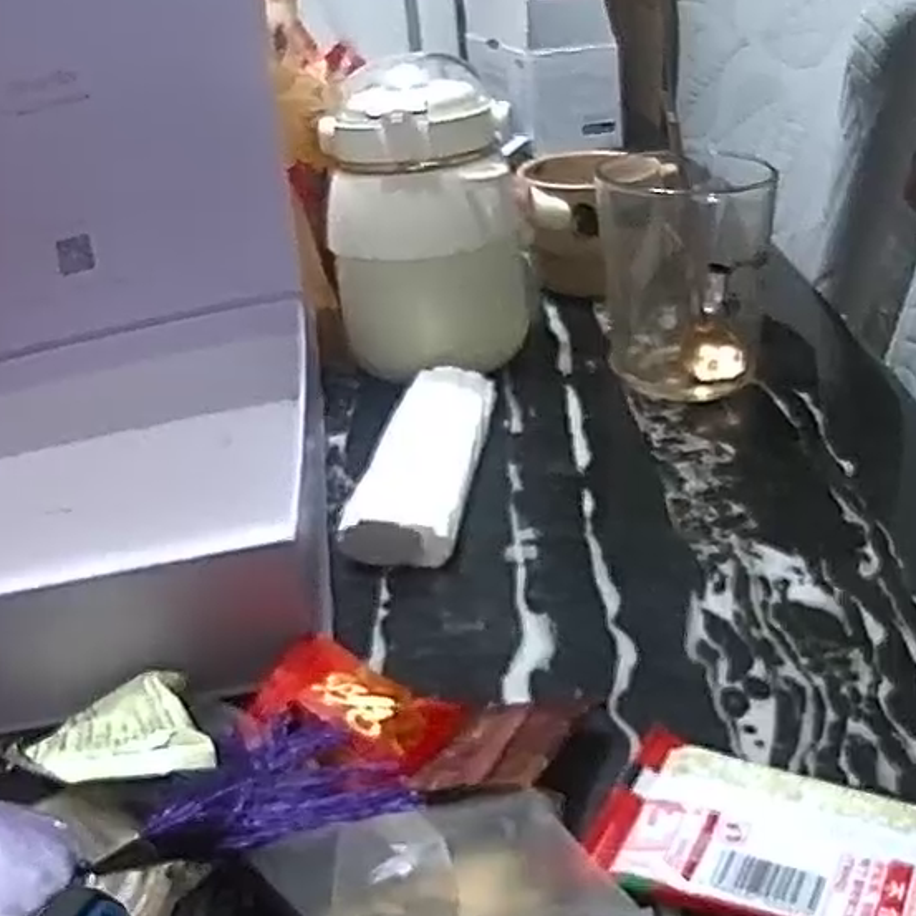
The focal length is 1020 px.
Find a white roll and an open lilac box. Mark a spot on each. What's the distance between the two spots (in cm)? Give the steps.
White roll: at (426, 469), depth ≈ 41.3 cm
Open lilac box: at (53, 527), depth ≈ 42.6 cm
Offset across the image ≈ 17.8 cm
Depth offset = 42.6 − 41.3 = 1.3 cm
Distance = √(offset across the image² + depth offset²) = √(17.8² + 1.3²) = 17.8 cm
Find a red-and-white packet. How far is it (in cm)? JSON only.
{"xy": [848, 867], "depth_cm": 26.0}
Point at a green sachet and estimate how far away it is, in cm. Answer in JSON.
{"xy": [128, 734], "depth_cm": 27.9}
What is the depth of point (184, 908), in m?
0.27
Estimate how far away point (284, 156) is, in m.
0.44
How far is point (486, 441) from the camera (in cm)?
46.6
